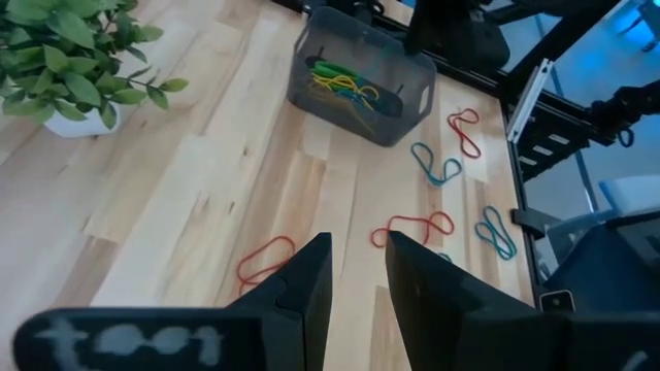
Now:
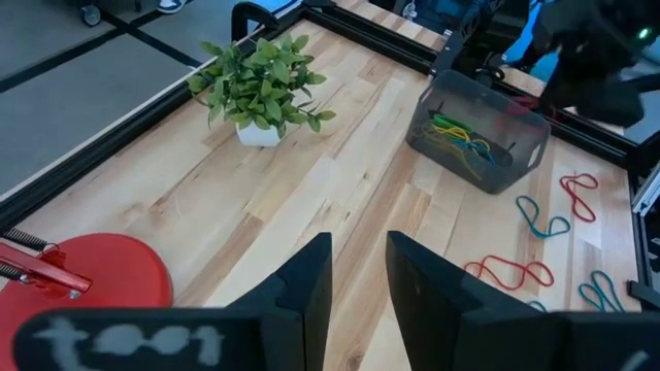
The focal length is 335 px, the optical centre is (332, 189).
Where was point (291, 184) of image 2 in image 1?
[148, 182]
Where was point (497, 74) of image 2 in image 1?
[376, 8]
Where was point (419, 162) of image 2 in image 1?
[306, 123]
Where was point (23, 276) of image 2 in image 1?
out of view
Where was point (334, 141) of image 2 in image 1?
[198, 113]
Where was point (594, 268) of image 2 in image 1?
[484, 204]
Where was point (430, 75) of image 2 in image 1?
[304, 13]
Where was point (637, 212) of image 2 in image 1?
[511, 140]
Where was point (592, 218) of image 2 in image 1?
[478, 154]
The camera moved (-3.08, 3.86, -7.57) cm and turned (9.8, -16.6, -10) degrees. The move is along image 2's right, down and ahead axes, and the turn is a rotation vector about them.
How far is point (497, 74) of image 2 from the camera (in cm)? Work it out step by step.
Match in image 1: (376, 8)
Lens distortion: small
Corrected for the turn = (376, 8) rotated by (-9.8, 16.6, 10) degrees = (502, 82)
Disparity in y = 82 − 74 = 8 px, too small to triangulate
Estimated depth ≈ 70.1 cm
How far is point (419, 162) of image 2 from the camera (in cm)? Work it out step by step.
Match in image 1: (306, 123)
Lens distortion: small
Corrected for the turn = (306, 123) rotated by (-9.8, 16.6, 10) degrees = (411, 185)
Disparity in y = 185 − 162 = 23 px
Pixels from centre = 185 − 189 = -4 px
Depth = (focal length × move down − pixels from centre × move ahead) / disparity = (335 × 3.86 − (-4) × (-7.57)) / 23 = (1293.1 − 30.28) / 23 = 1262.82 / 23 = 54.9 cm
